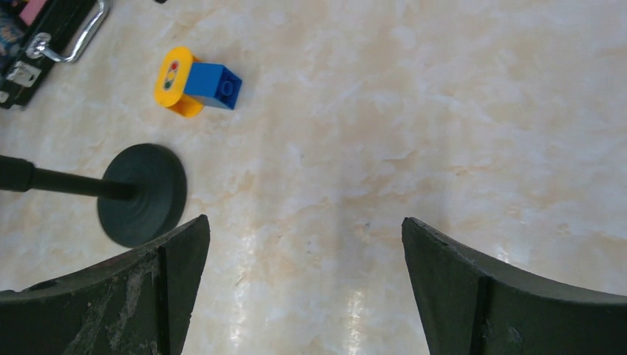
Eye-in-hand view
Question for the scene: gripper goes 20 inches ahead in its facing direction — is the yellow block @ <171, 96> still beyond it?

No

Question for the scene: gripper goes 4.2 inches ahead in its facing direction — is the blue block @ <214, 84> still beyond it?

Yes

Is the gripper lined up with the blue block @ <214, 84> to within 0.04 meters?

No

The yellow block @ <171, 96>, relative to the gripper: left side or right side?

Left

